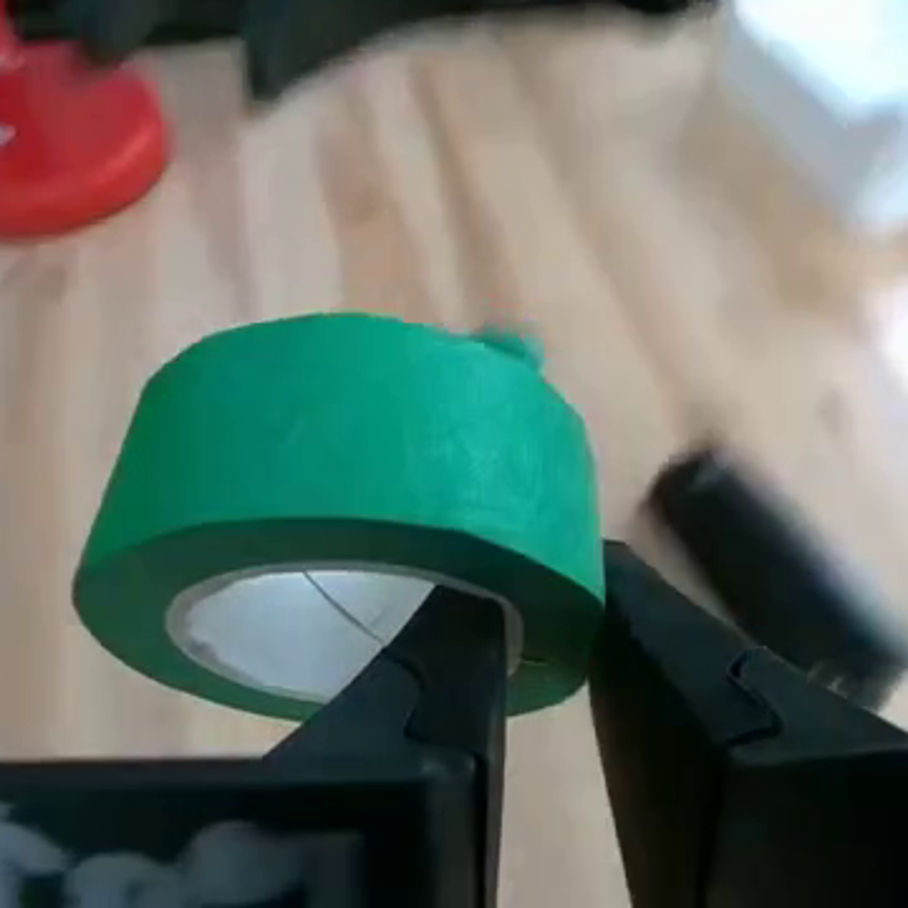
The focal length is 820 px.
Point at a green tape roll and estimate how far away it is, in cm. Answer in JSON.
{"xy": [359, 442], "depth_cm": 7.9}
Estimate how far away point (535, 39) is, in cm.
55.9
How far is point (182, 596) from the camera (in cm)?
9.1
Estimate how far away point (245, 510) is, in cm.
7.6
